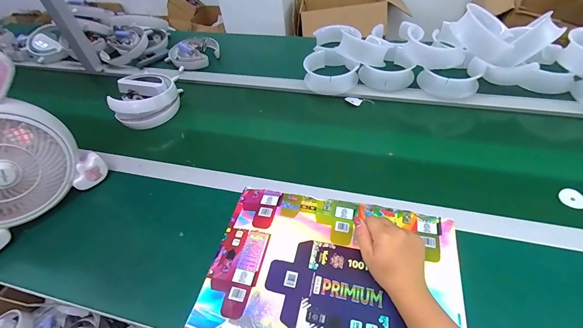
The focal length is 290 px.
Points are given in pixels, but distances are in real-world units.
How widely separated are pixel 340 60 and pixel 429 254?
1.801 feet

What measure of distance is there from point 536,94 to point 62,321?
133.1cm

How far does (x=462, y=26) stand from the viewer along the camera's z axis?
2.194 ft

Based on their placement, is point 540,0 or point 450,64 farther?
point 540,0

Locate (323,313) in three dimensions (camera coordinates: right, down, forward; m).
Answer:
(0.044, 0.208, 0.407)

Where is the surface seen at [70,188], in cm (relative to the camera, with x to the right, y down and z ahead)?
(-43.3, 4.8, 57.7)

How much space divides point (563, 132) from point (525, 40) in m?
0.269

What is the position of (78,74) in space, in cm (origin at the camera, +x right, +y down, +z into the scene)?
(-76.3, -32.1, 105.2)

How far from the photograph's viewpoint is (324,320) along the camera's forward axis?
402mm

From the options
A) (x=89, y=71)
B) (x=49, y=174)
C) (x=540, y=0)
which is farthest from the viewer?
(x=540, y=0)

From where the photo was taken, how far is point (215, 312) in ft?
1.380

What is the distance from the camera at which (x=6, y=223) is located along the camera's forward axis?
522 millimetres

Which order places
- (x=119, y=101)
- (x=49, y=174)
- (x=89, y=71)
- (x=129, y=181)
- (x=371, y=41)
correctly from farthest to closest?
(x=89, y=71)
(x=371, y=41)
(x=119, y=101)
(x=129, y=181)
(x=49, y=174)

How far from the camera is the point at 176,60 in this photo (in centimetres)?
87.6

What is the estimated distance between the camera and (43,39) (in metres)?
1.099

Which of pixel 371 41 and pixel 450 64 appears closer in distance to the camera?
pixel 450 64

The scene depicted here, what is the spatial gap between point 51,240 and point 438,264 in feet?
2.262

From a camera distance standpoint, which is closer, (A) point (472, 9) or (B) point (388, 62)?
(A) point (472, 9)

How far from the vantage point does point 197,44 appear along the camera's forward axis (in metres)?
0.900

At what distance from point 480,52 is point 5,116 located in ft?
3.114

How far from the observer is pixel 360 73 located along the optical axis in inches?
30.47

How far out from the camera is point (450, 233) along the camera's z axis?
1.546ft

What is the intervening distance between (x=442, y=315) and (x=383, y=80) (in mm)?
547
